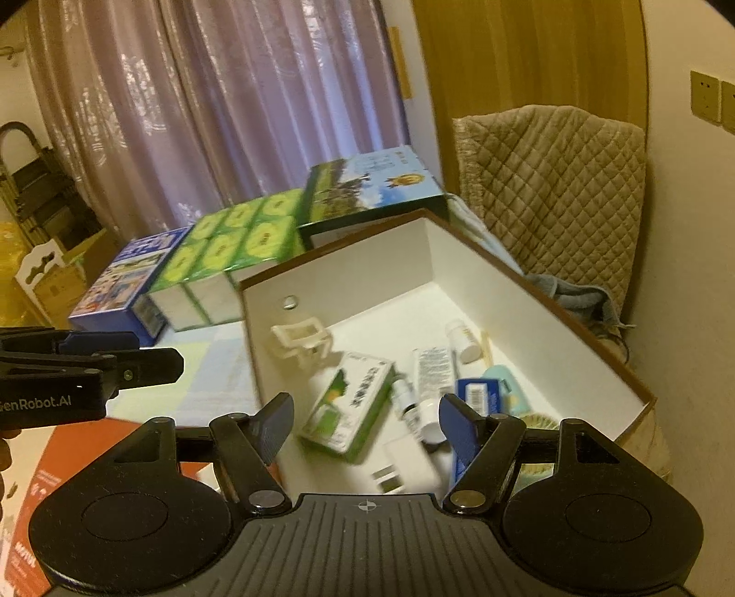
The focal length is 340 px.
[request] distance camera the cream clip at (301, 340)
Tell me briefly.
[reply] 0.388 m.
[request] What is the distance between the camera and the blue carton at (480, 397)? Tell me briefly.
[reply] Depth: 0.262 m.
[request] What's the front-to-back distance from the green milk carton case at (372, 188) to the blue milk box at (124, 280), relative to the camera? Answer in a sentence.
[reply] I'd say 0.077 m.
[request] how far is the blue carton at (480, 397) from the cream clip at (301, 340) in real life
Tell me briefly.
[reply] About 0.211 m.
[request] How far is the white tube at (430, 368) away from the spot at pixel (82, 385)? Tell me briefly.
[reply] Around 0.314 m.
